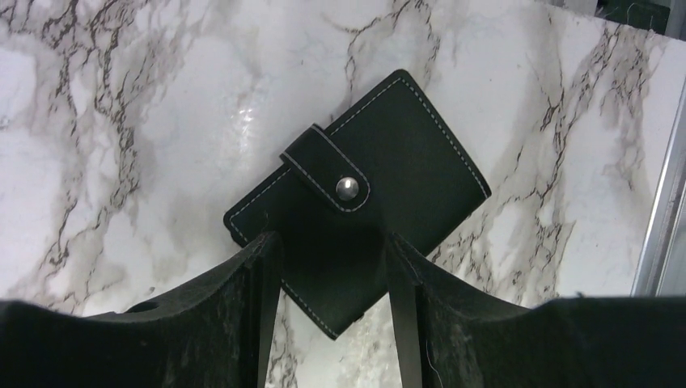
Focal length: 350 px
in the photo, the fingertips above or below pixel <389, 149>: below
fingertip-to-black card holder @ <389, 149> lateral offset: right: 25 millimetres
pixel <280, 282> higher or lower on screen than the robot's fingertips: lower
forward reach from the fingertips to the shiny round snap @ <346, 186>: 17 millimetres
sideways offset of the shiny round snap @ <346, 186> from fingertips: right: 6 millimetres
